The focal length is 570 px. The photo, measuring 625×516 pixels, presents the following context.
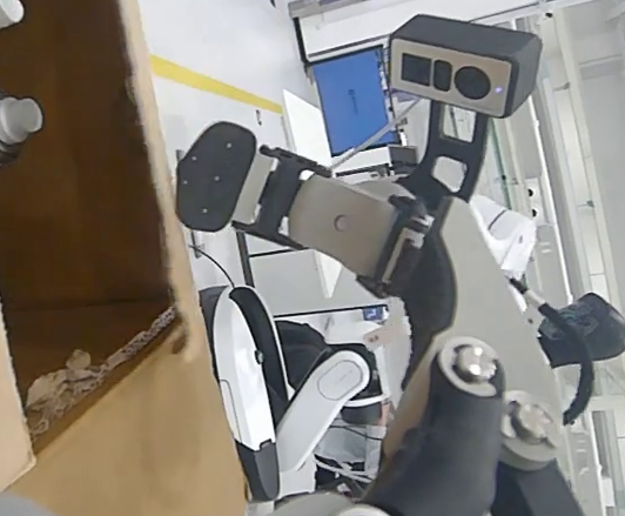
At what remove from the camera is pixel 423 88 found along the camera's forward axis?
0.310 m

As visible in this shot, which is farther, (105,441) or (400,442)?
(105,441)

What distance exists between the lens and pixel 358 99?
6.448 meters

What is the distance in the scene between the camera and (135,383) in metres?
0.244

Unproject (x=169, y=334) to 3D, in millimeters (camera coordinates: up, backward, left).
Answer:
(-40, -286, 71)

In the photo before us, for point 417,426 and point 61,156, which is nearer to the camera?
point 417,426

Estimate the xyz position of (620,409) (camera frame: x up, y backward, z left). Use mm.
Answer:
(-1583, -7117, -3211)

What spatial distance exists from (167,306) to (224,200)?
6.8 cm

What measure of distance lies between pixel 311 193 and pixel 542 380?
21.6 centimetres

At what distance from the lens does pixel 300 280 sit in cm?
318.1

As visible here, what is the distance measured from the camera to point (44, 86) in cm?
29.9

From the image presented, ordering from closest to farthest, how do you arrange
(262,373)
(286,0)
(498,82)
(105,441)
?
(105,441)
(498,82)
(262,373)
(286,0)

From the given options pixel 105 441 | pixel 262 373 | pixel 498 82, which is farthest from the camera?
pixel 262 373

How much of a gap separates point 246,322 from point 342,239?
1853 mm

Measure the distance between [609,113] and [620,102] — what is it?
6.07 inches

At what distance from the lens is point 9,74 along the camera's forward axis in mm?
299

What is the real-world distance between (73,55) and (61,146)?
2.14 inches

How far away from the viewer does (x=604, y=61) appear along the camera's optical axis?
6.547 meters

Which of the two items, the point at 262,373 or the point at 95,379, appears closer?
the point at 95,379

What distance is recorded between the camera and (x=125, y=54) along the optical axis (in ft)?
0.960

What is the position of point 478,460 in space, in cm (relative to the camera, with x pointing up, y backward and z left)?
(-2.6, -8.4, -2.1)

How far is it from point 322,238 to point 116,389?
135mm

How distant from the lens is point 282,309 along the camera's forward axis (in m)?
3.202
